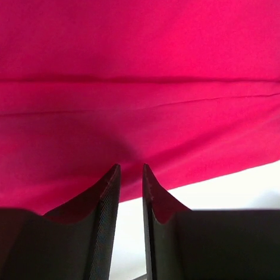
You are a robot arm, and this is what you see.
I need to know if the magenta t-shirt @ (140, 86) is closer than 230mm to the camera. yes
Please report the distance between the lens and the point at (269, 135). That's 22.9cm.
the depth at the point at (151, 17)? Its depth is about 11.6cm.
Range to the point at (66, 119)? About 12.2cm.
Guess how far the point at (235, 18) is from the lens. It's 13.9cm away.
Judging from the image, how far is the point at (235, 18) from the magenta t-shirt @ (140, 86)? Estimated: 7.1cm.
